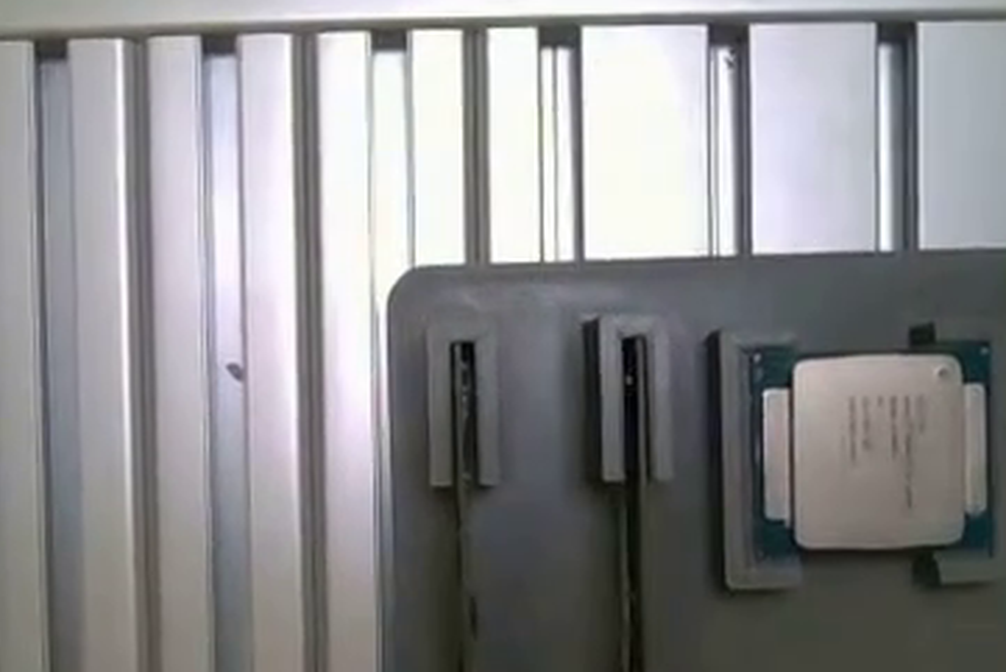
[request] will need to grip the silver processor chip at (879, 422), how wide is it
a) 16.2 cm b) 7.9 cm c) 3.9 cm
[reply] c
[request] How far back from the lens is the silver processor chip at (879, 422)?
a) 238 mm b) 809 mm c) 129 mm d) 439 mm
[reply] a
